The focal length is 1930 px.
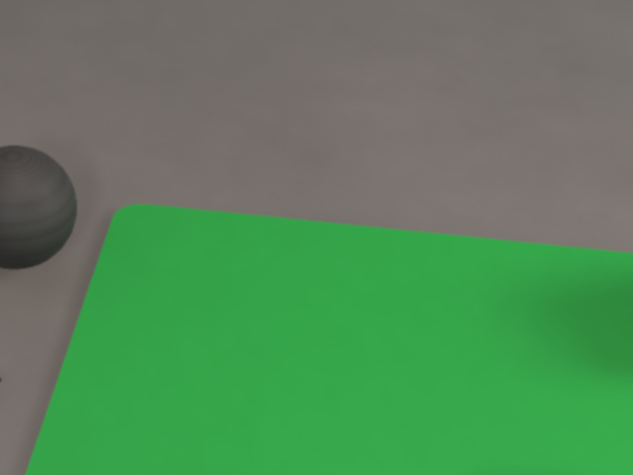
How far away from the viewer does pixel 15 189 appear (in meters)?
0.602

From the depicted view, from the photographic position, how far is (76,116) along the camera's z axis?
2.305 ft

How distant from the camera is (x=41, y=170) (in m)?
0.608

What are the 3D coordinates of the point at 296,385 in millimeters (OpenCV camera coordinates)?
(-6, 45, 583)

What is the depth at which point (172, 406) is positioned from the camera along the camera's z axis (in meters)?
0.573

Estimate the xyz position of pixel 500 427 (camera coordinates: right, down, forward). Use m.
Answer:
(0.054, 0.056, 0.572)

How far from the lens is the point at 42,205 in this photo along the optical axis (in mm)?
604

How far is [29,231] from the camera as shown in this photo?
604 millimetres

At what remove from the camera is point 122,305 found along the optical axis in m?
0.611

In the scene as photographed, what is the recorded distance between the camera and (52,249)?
61.4cm

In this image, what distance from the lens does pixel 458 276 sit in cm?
63.1
